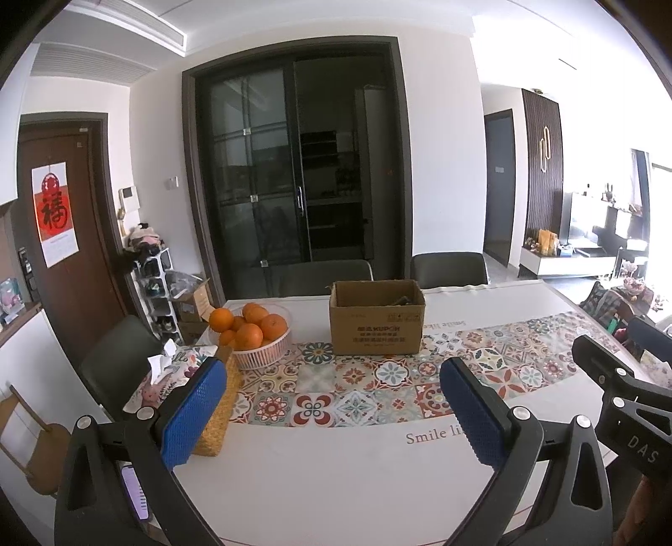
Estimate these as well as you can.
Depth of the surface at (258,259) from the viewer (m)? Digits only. 1.92
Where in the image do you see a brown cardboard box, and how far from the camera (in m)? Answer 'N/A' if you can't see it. (376,318), 0.60 meters
